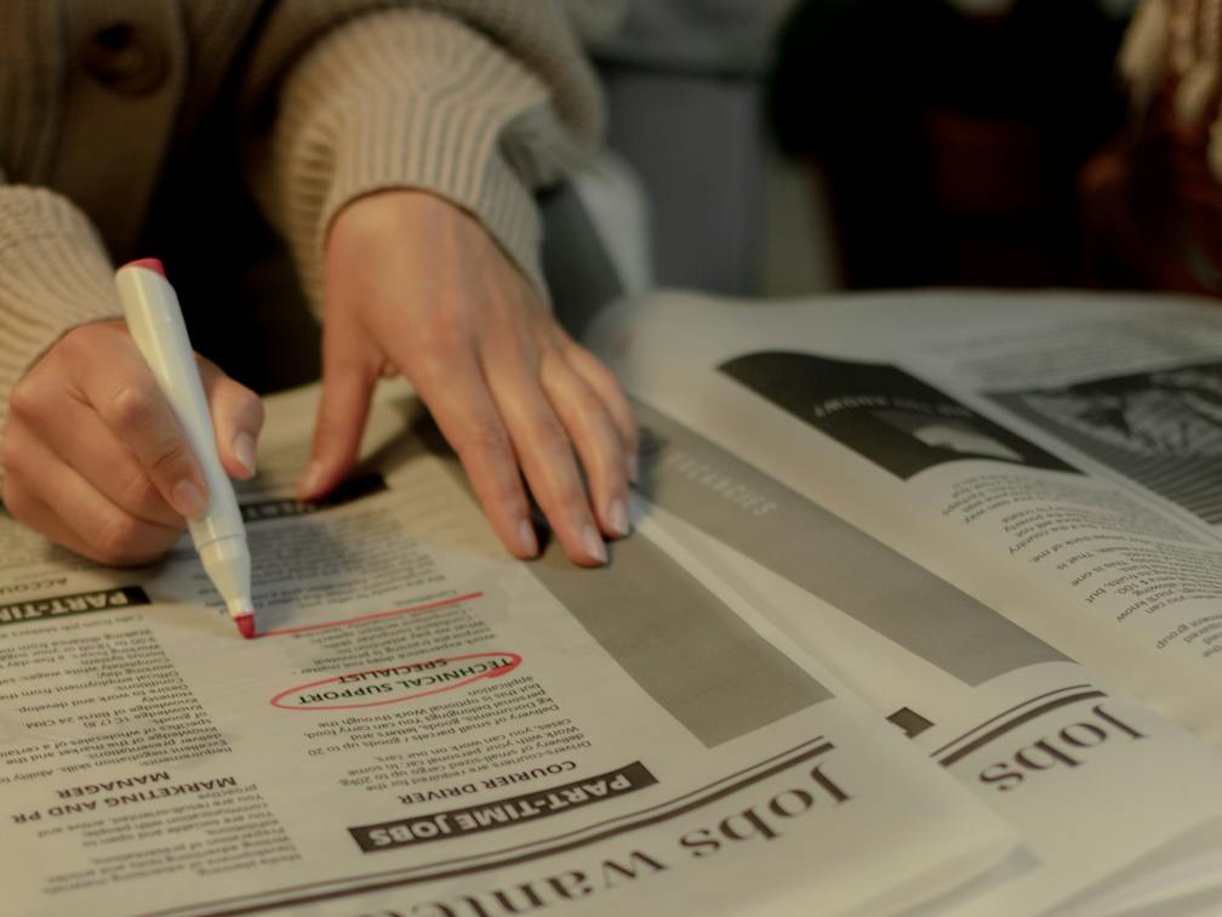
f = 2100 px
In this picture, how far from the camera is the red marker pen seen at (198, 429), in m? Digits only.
0.636
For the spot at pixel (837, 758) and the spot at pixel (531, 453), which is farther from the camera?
spot at pixel (531, 453)
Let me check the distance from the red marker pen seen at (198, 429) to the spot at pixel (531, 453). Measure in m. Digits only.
0.122
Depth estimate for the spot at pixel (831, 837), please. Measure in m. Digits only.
0.525
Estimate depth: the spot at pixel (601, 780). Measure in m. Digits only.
0.562
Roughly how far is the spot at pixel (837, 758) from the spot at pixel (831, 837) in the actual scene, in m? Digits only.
0.034
